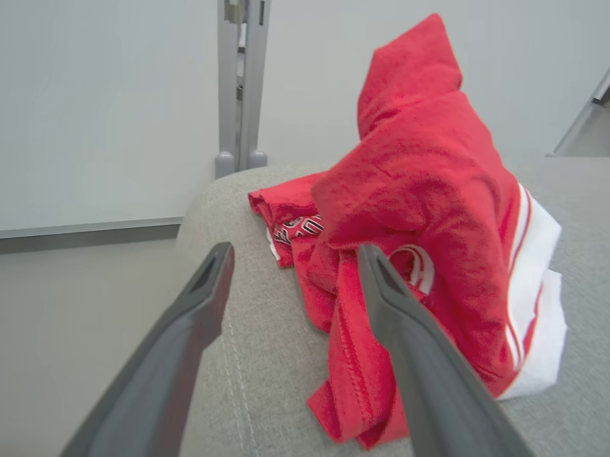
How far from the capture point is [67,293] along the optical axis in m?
0.577

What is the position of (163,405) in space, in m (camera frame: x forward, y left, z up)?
(0.058, 0.027, -0.034)

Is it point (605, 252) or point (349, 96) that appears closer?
point (605, 252)

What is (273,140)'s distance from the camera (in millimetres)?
662

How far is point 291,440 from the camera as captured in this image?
0.571 feet

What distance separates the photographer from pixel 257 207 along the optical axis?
0.969 feet

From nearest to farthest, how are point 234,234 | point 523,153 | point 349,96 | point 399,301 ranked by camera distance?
point 399,301
point 234,234
point 349,96
point 523,153

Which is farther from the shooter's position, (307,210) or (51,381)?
(51,381)

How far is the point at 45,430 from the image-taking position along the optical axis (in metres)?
0.407

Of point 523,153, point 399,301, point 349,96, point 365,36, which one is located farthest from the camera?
point 523,153

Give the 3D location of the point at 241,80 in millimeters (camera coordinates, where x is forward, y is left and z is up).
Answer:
(568, 117, 273)

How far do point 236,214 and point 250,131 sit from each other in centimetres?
36.6

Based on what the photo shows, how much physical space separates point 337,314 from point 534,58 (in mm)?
899

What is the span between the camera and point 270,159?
27.22 inches

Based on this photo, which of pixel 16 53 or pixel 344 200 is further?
pixel 16 53

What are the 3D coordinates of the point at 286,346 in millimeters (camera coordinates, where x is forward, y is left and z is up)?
(212, 13, -80)

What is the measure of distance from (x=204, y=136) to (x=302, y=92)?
0.212 metres

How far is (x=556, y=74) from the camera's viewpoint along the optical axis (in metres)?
0.807

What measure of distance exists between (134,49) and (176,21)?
0.080 meters

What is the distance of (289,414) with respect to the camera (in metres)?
0.183

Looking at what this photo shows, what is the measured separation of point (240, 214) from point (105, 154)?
40.3 cm

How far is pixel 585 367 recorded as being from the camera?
214 mm

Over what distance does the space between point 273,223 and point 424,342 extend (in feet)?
0.648
